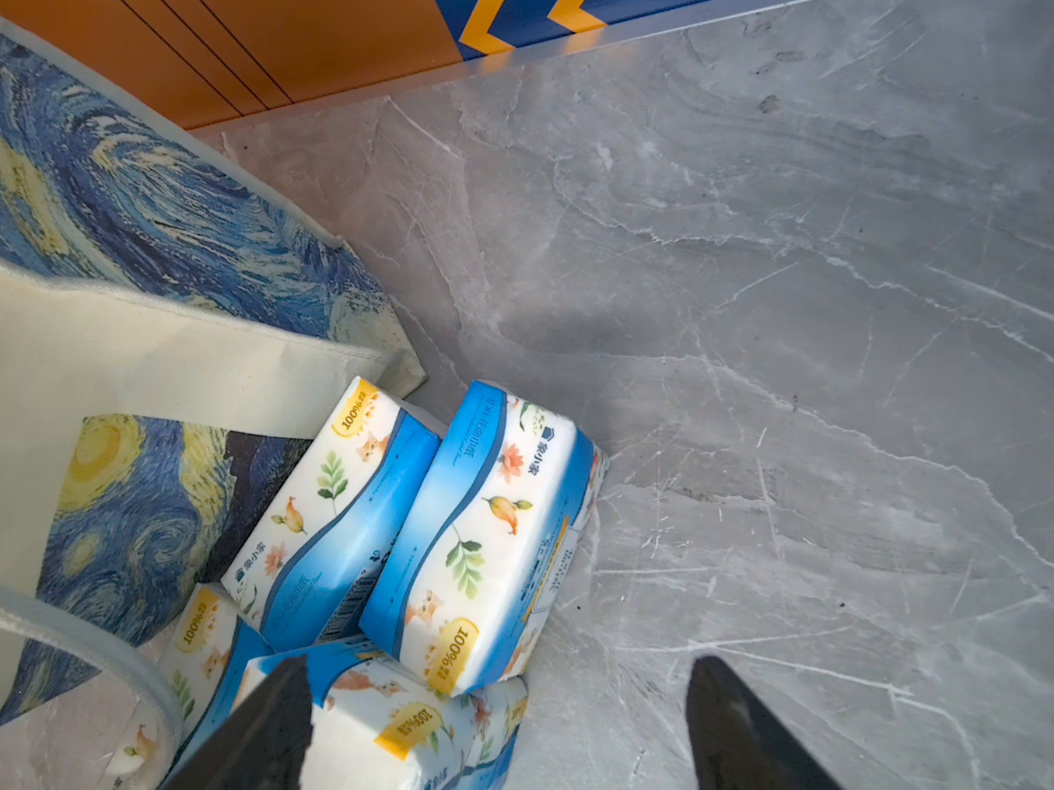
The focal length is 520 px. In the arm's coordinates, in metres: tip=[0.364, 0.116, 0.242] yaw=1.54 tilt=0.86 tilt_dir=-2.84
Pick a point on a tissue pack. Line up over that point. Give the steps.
Tissue pack: at (487, 543)
Going straight down, the gripper lands at: (644, 618)
Offset right in the picture ~ -0.060 m
Offset up in the picture ~ 0.033 m
Picture right, in the arm's axes = (cos(yaw), sin(yaw)) = (cos(1.54), sin(1.54)) = (0.031, 1.000)
Picture up, in the arm's axes = (-sin(yaw), cos(yaw)) = (-1.000, 0.031)
Move = offset right * picture right + offset up * picture up = -0.060 * (0.031, 1.000) + 0.033 * (-1.000, 0.031) = (-0.035, -0.059) m
Goal = tip + move = (0.364, 0.116) + (-0.035, -0.059) = (0.329, 0.057) m
Length of the move = sqrt((-0.035)**2 + (-0.059)**2) = 0.069 m
Lined up already (within 0.02 m)? 0.069 >= 0.02, so no
